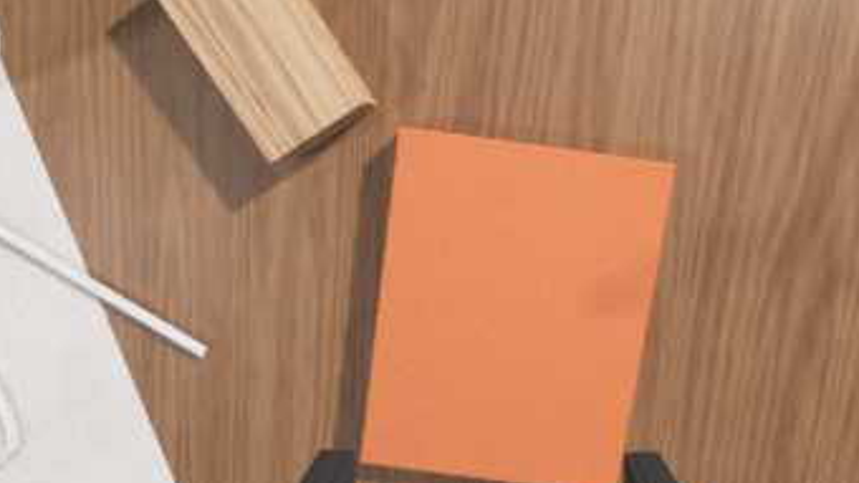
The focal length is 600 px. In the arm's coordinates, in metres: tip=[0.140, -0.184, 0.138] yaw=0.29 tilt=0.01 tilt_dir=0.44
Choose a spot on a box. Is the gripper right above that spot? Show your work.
Box: pixel (511, 309)
Going straight down, the gripper lands at: (485, 339)
Gap right in the picture: about 0.011 m
Gap up in the picture: about 0.012 m
Picture right, in the arm's axes = (cos(yaw), sin(yaw)) = (cos(0.29), sin(0.29)) = (0.958, 0.286)
Picture up, in the arm's axes = (-sin(yaw), cos(yaw)) = (-0.286, 0.958)
Move = gap right * picture right + gap up * picture up = 0.011 * (0.958, 0.286) + 0.012 * (-0.286, 0.958) = (0.007, 0.015) m
New position = tip + move = (0.140, -0.184) + (0.007, 0.015) = (0.147, -0.169) m
Distance to move = sqrt(0.007^2 + 0.015^2) = 0.017 m
Lined up (within 0.02 m)? 0.017 < 0.02, so yes
